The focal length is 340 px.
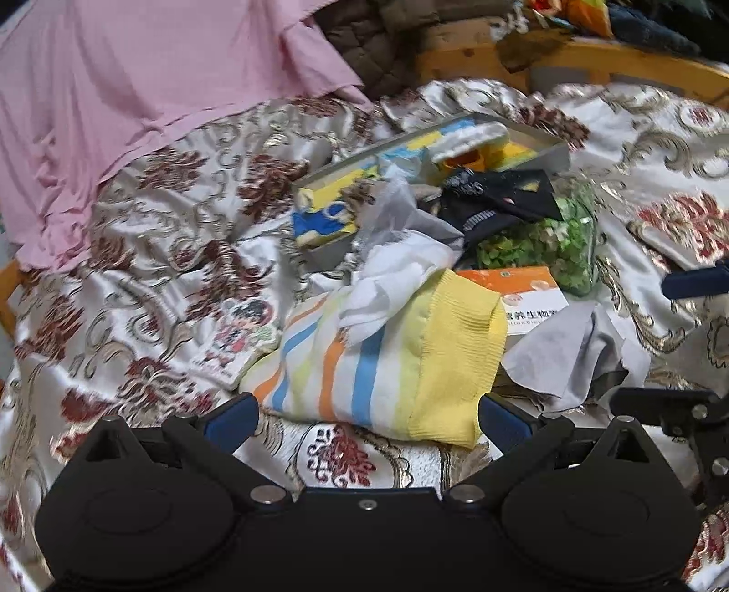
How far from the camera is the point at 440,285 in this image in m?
0.193

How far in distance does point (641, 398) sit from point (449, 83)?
697 millimetres

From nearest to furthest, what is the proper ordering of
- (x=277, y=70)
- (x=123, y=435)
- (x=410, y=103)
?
(x=123, y=435) → (x=410, y=103) → (x=277, y=70)

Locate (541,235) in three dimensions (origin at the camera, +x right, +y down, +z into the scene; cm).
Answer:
(14.1, -6.4, 24.7)

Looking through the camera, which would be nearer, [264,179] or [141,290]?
[141,290]

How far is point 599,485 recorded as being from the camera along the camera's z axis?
5.2 cm

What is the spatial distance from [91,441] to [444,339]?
166 mm

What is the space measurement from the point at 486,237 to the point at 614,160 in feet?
1.020

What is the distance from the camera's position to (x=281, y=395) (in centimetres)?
21.1

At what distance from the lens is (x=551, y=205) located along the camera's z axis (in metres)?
0.229

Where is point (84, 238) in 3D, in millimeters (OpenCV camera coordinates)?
(-609, -161, 528)

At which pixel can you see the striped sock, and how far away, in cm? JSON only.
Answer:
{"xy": [365, 360], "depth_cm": 18.3}

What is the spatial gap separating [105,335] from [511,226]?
1.311 feet

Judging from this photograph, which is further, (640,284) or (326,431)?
(640,284)

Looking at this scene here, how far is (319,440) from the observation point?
0.181m

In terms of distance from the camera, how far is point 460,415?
0.167m

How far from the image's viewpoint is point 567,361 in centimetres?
16.5

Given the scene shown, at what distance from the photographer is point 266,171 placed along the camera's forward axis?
1.783 ft
